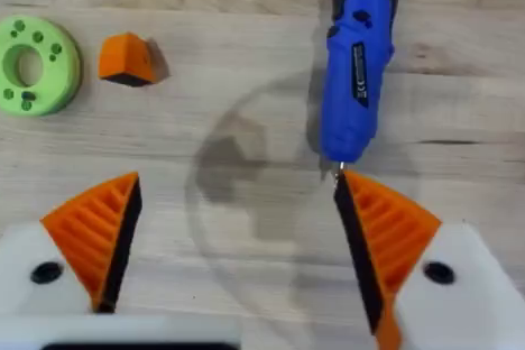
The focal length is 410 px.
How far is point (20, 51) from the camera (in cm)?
37.2
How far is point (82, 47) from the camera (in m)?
0.378
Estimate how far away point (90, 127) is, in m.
0.386
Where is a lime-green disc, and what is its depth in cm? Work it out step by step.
Location: (24, 33)
Endpoints: (29, 16), (29, 114)
Span in the image = 114 - 16 = 98 px
Actual span ~ 8.6 cm
Depth = focal length * actual span / span in the image = 410 * 8.6 / 98 = 36.0 cm
